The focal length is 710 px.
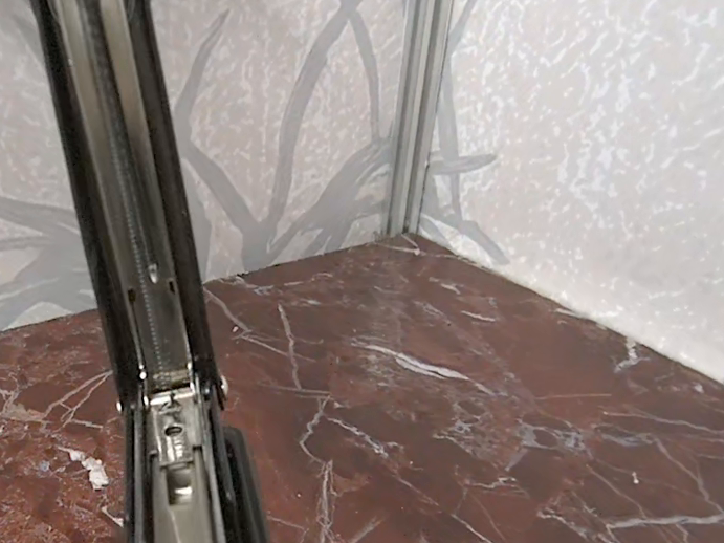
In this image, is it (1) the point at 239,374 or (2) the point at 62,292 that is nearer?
(1) the point at 239,374

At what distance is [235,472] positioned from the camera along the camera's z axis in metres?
0.11

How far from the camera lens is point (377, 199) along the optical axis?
90.1cm

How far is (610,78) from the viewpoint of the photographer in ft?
2.34

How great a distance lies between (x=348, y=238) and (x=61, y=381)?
1.452 ft

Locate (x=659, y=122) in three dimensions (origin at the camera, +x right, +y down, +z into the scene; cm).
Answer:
(23.3, -10.6, 68.7)

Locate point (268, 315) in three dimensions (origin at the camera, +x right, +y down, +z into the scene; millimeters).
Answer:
(-89, 39, 654)

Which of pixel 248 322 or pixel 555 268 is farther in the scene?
pixel 555 268

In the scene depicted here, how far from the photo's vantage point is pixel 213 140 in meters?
0.74

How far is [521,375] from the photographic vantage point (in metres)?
0.60

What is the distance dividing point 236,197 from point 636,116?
0.37 metres

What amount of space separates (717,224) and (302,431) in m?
0.38

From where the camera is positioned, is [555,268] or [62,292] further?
[555,268]

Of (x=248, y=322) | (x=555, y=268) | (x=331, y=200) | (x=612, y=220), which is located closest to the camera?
(x=248, y=322)

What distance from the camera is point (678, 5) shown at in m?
0.67

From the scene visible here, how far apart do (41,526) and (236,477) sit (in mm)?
338

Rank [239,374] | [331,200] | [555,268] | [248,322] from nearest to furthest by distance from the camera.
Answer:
[239,374]
[248,322]
[555,268]
[331,200]

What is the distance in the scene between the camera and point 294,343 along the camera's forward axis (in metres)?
0.61

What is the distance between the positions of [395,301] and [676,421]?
0.816ft

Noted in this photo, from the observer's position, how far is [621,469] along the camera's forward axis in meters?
0.51

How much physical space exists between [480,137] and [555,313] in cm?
21.4

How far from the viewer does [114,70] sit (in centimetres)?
12.7

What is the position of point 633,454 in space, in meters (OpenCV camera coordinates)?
(0.178, 0.121, 0.522)
